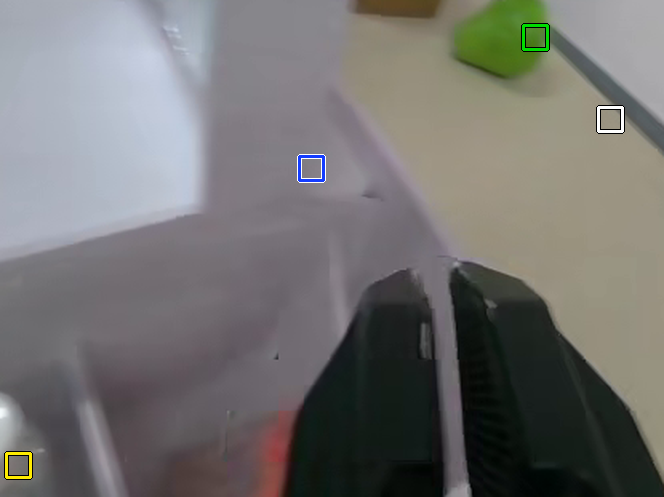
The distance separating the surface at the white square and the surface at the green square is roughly 11 cm.
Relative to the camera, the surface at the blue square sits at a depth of 21 cm.
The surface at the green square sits 59 cm from the camera.
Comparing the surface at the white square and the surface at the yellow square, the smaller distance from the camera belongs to the surface at the yellow square.
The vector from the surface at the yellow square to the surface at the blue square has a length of 12 cm.
